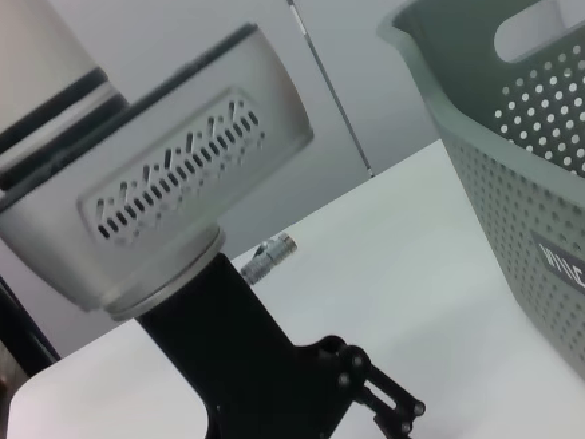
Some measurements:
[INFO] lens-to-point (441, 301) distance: 52 centimeters
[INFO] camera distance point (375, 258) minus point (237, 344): 27 centimeters
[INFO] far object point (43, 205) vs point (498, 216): point (498, 216)
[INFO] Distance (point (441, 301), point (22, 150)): 31 centimeters
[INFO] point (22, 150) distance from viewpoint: 29 centimeters
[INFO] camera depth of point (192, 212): 30 centimeters
